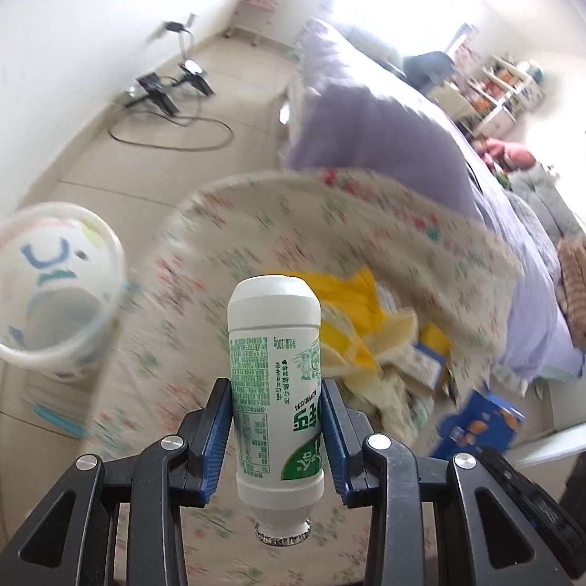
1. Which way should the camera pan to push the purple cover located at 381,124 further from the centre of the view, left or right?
Left
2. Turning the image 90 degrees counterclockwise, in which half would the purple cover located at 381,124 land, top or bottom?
Top
